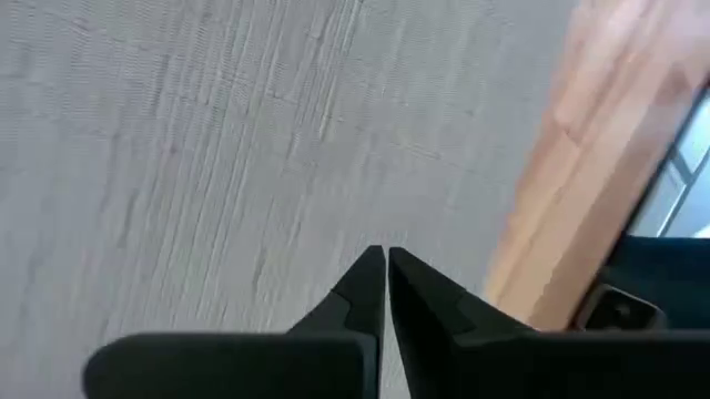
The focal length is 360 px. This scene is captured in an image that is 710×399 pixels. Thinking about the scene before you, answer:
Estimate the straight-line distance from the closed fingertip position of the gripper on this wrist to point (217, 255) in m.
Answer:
0.098

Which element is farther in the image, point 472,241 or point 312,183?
point 472,241

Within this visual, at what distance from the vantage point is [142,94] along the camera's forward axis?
14.4 centimetres

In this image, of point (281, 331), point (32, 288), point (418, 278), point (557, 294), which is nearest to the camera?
point (418, 278)

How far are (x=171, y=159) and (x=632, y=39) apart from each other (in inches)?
13.34

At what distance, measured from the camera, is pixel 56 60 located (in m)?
0.130

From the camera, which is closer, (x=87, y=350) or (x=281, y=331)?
(x=87, y=350)

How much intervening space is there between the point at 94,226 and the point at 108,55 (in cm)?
6.8

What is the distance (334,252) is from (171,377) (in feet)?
0.531

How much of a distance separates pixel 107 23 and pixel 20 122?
0.048 m

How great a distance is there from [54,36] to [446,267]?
228mm

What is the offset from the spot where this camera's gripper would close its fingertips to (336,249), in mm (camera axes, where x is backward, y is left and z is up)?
(-88, 22, -6)

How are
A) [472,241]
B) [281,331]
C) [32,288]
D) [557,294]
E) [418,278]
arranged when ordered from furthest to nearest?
1. [557,294]
2. [472,241]
3. [281,331]
4. [32,288]
5. [418,278]

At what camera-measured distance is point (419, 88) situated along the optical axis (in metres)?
0.201

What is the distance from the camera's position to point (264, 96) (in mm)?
165

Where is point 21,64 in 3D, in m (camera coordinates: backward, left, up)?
(-0.127, 0.119, 0.050)

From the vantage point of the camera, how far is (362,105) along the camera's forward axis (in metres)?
0.187

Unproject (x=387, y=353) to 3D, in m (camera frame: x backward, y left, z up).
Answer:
(-0.238, -0.020, -0.099)

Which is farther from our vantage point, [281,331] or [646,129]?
[646,129]

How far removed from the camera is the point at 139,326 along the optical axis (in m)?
0.163

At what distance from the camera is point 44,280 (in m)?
0.143

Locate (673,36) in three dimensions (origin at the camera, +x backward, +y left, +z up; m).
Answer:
(-0.302, -0.268, 0.143)

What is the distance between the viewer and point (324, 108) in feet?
0.586

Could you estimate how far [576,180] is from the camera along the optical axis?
0.939ft

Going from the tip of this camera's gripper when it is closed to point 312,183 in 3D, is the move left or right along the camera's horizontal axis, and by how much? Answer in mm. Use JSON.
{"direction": "left", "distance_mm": 33}

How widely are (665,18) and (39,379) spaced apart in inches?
18.42

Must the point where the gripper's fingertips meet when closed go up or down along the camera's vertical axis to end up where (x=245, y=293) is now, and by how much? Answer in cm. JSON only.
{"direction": "down", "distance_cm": 2.6}
